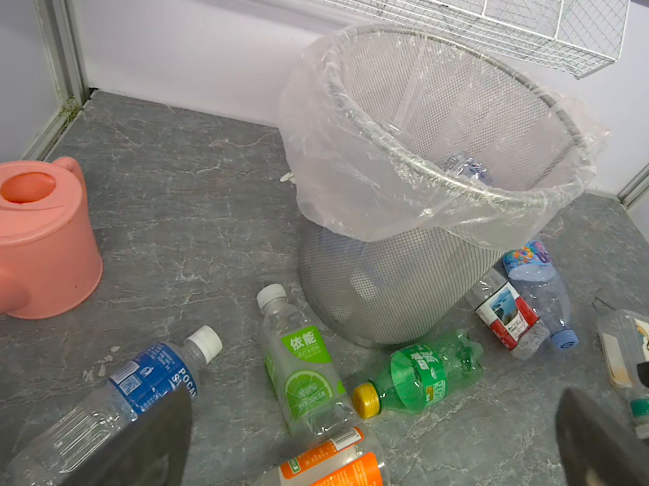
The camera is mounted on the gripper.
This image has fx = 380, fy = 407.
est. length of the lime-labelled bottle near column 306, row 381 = 6.2 inches
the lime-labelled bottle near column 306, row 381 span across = 2.5 inches
